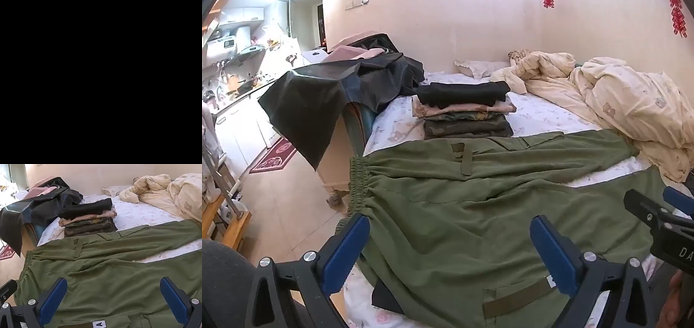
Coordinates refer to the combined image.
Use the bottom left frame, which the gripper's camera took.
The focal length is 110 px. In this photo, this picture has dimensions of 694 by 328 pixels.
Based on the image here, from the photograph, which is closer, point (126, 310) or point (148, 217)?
point (126, 310)

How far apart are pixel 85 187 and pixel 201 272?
5.713 feet

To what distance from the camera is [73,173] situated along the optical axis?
55.31 inches

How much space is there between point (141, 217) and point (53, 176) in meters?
1.439

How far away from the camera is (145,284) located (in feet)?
0.977

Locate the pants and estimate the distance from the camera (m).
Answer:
[118, 270], 0.359 m

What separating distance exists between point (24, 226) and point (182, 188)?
1.082 meters

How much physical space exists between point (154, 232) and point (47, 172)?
1759 millimetres

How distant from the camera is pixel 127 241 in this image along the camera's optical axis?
474mm

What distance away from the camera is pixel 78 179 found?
1.476 meters

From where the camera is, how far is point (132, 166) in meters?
1.402

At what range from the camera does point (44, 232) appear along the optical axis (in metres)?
0.683

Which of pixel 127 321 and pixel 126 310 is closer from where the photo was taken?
pixel 127 321

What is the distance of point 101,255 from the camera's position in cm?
44.7

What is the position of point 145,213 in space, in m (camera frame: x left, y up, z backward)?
(-0.312, 0.236, -0.738)

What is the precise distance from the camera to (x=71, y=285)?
0.351 m

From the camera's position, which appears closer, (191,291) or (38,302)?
(38,302)

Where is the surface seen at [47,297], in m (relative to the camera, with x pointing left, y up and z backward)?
(0.045, -0.041, -0.078)
